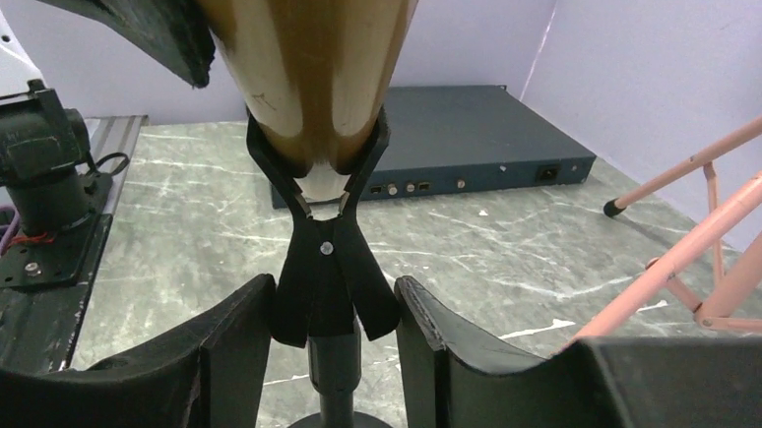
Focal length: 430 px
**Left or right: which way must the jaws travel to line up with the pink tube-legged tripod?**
right

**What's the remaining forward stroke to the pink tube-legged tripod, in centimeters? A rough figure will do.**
10 cm

